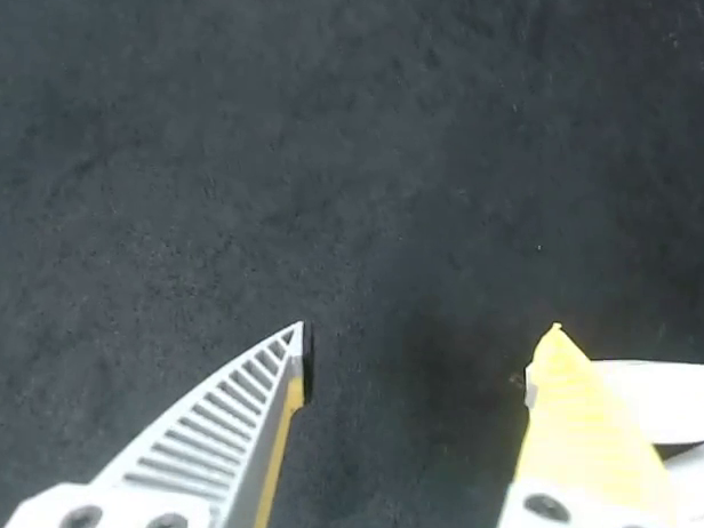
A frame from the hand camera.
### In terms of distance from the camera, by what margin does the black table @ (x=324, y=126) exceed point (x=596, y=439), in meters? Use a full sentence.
Behind point (x=596, y=439), at a greater camera distance, sits the black table @ (x=324, y=126), by 0.084 m.

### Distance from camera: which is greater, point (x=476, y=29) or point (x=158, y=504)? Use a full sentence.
Looking at point (x=476, y=29) and point (x=158, y=504), the one further back is point (x=476, y=29).

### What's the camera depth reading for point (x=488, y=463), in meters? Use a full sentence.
The picture puts point (x=488, y=463) at a depth of 0.166 m.

